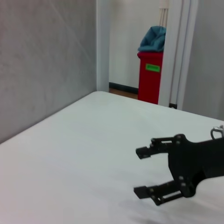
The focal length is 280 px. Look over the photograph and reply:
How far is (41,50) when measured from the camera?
63.8cm

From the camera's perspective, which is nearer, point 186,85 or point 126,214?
point 126,214

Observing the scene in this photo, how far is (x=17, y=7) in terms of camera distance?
549 millimetres

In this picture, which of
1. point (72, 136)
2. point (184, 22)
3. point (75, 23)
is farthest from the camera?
point (184, 22)

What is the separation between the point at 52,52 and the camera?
67.3 centimetres

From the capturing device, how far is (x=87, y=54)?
814 mm

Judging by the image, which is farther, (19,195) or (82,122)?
(82,122)

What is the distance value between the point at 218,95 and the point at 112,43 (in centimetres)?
168.7

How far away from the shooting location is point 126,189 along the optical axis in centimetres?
46.6

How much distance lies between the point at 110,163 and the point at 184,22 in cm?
126.7

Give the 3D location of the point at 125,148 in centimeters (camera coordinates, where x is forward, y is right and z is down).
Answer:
(58.0, 2.8, 7.4)

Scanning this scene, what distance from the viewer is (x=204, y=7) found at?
1548mm

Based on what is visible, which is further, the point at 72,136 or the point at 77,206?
the point at 72,136

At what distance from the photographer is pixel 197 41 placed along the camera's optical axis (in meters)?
1.639

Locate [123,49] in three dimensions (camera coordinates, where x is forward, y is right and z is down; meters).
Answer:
(3.057, 0.122, -0.673)

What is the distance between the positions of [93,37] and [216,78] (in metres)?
1.060

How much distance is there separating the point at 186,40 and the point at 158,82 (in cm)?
49.7

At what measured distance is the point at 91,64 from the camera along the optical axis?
2.769ft

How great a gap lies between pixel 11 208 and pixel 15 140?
0.202 metres

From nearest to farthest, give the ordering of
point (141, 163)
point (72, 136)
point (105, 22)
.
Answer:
point (141, 163) < point (72, 136) < point (105, 22)

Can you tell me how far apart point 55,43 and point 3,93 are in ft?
0.610

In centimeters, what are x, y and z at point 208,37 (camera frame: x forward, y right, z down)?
(159.9, 52.7, -40.8)

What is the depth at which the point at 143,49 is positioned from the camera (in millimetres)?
2182
